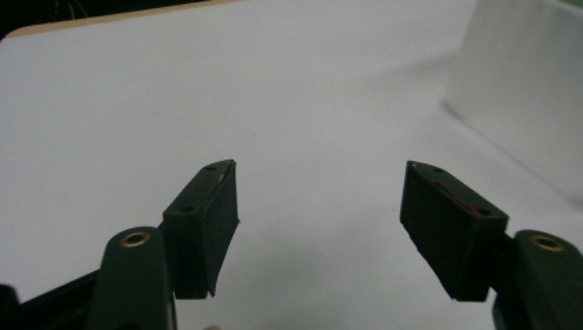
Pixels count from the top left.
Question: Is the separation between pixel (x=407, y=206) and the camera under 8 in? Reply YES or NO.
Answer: YES

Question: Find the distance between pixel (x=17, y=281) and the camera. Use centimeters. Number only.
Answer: 14.4

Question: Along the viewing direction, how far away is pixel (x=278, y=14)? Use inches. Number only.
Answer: 13.6

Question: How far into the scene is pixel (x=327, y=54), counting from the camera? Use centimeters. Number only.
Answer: 29.1

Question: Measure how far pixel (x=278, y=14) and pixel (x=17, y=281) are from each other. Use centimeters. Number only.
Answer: 32.9

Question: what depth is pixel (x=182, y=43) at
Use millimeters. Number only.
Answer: 298

